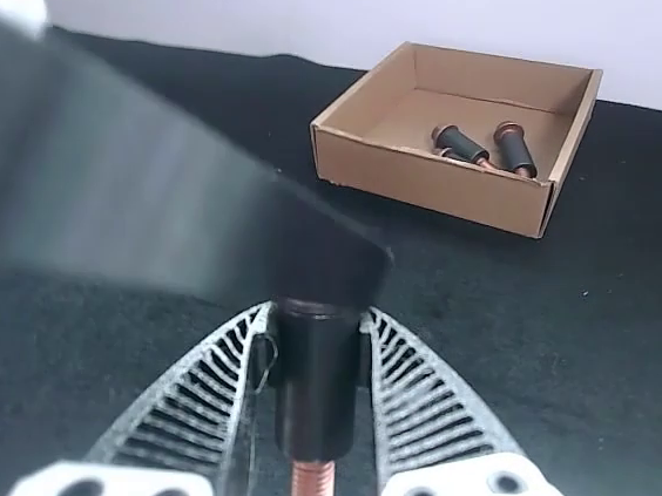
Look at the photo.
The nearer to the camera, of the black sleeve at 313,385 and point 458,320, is the black sleeve at 313,385.
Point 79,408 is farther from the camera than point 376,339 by 0.123 metres.
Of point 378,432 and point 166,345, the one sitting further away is point 166,345.
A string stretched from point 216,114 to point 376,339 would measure 0.371 metres.
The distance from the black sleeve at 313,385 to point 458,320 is 0.157 metres.
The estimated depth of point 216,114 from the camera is 0.447 metres.
